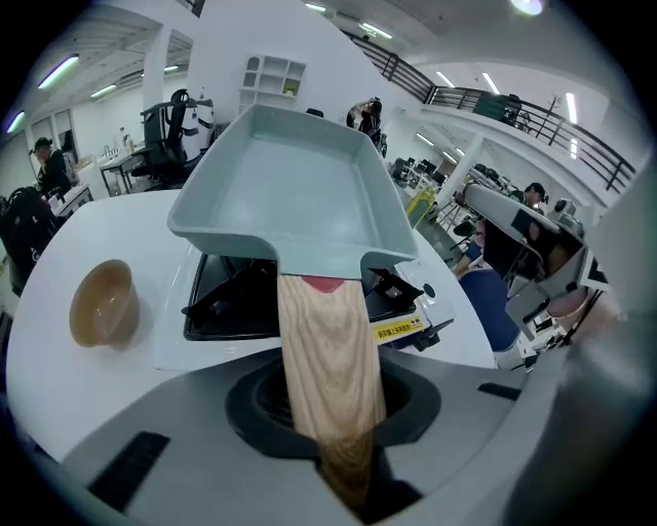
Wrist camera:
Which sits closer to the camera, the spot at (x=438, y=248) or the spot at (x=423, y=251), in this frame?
the spot at (x=423, y=251)

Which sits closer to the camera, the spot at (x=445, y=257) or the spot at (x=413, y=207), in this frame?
the spot at (x=413, y=207)

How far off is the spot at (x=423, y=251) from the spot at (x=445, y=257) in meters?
about 2.340 m

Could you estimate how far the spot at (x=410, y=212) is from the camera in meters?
about 0.421 m

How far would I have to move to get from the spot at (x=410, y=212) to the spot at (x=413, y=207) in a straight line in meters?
about 0.018 m

